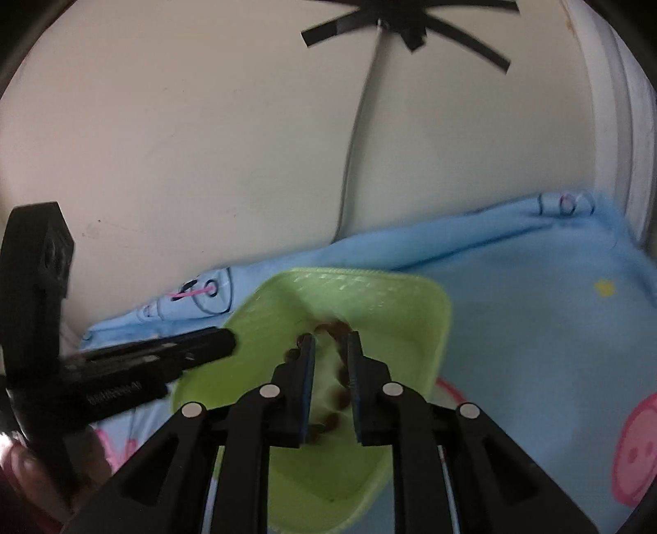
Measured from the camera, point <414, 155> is 211 mm away.
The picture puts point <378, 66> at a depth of 159 mm.
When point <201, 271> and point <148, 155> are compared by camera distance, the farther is point <201, 271>.
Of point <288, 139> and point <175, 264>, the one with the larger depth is point <175, 264>.
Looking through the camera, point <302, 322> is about 241 mm away.
